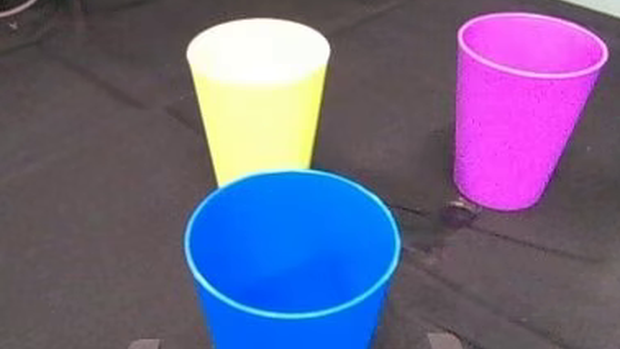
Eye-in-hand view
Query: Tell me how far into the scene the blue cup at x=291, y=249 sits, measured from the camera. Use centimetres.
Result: 23.3 centimetres
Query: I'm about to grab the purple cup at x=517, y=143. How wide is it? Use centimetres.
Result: 5.2 centimetres
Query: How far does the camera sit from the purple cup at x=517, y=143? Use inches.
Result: 11.4 inches
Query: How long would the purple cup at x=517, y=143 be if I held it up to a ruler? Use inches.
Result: 3.7 inches
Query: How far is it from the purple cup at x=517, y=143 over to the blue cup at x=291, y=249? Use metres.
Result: 0.125 metres
